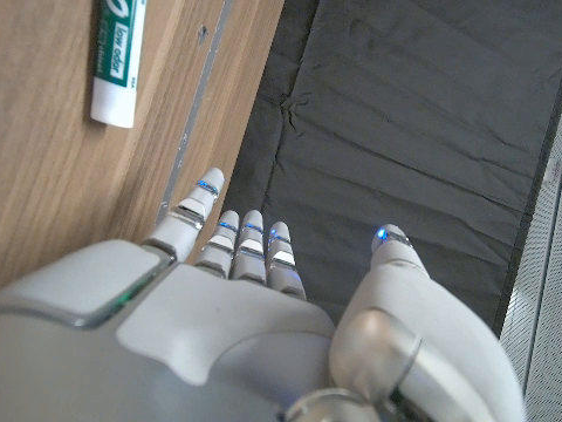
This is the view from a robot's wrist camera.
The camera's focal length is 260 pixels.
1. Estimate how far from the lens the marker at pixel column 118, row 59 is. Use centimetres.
13.0
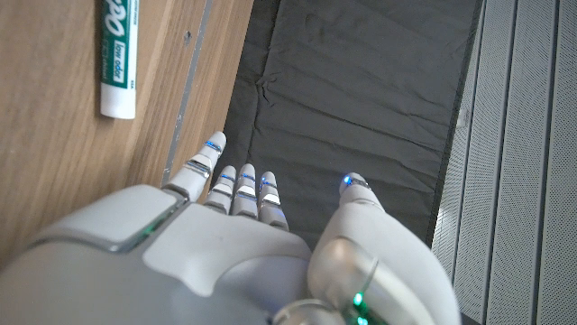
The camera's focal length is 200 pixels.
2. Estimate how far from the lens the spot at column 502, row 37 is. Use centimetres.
137.8
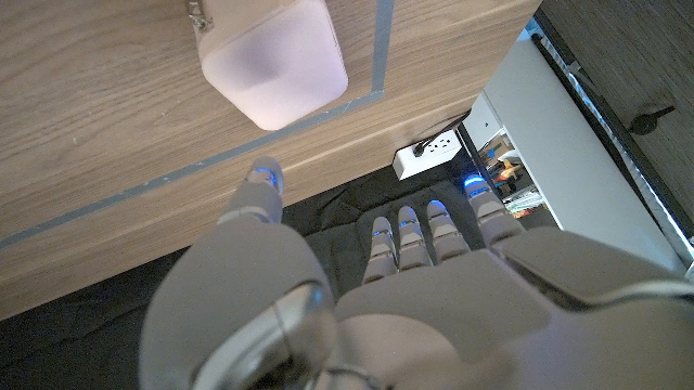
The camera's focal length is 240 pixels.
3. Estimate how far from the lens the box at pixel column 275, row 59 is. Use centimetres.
17.5
